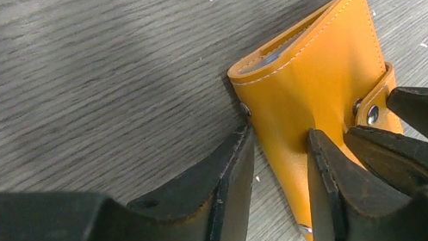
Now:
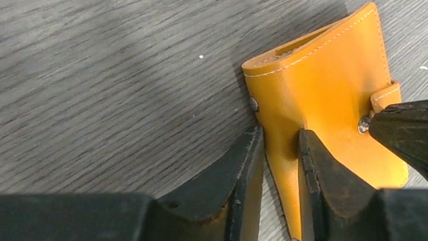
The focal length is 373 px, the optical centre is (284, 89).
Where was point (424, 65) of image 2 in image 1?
[423, 43]
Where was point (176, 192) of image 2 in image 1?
on the gripper
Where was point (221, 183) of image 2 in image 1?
on the gripper
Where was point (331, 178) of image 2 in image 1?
on the gripper
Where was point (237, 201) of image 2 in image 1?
on the gripper
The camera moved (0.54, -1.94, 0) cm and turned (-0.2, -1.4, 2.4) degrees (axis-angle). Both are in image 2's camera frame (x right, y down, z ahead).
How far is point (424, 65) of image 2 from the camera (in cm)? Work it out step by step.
In image 1: (423, 43)
Lens distortion: small
With the camera's turn undone = (423, 43) rotated by (0.2, 1.4, -2.4) degrees = (431, 35)
Disparity in y = 35 - 65 = -30 px
Pixels from centre = 35 - 89 = -54 px
Depth = (focal length * move down - pixels from centre * move ahead) / disparity = (373 * (-1.94) - (-54) * 0) / (-30) = (-723.62 - 0) / (-30) = -723.62 / (-30) = 24.1 cm
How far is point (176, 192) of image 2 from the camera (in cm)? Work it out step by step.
In image 1: it moves with the camera, so can't triangulate
Depth by eye: about 8.3 cm
